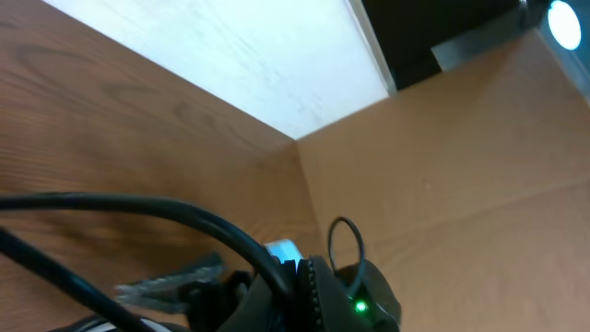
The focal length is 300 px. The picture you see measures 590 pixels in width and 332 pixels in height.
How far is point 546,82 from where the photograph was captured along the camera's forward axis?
75.9 cm

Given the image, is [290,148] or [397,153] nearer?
[397,153]

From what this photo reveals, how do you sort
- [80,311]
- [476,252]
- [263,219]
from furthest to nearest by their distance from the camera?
[476,252] > [263,219] > [80,311]

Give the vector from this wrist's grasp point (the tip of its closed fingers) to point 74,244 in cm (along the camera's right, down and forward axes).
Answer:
(-25.2, 5.5, 24.1)

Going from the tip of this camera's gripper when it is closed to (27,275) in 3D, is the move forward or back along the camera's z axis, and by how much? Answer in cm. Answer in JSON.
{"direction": "forward", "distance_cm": 19.6}

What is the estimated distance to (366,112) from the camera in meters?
0.978

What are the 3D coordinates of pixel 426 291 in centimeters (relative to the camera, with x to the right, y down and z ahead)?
(35.4, 34.4, 81.4)

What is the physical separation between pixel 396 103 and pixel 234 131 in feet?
1.700

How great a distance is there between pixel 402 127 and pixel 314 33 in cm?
44.5

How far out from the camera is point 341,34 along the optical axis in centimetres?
63.8

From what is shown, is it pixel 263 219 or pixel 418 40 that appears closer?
pixel 263 219

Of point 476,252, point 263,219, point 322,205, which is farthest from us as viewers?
point 322,205

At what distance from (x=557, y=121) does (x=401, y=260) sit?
0.531 m

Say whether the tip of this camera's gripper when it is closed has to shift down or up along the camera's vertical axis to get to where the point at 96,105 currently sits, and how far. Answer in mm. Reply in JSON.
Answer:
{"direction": "up", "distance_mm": 120}

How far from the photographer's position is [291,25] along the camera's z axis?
574 mm

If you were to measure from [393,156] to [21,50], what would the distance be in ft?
2.774

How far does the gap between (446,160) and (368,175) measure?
0.747ft

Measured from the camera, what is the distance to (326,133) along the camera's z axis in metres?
1.036

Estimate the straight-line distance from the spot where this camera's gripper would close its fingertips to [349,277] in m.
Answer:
0.207

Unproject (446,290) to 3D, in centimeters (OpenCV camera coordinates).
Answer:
(40.0, 33.3, 79.2)

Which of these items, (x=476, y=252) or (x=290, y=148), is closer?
(x=476, y=252)

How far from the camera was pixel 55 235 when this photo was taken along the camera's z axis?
32.3cm

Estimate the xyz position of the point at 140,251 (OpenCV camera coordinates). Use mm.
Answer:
(-212, 116, 404)

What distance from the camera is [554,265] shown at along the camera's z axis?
0.702 m

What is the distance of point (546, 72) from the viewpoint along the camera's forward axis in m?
0.762

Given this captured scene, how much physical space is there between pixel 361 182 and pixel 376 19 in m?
0.468

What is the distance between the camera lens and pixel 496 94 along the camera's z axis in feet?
2.650
